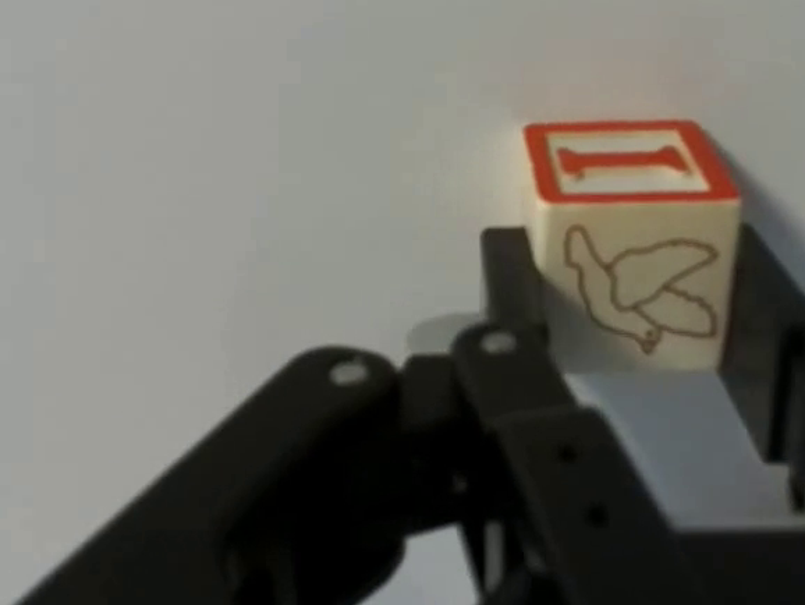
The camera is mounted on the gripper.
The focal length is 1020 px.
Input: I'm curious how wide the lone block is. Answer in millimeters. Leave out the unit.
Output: 30
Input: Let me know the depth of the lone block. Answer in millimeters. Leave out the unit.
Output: 148
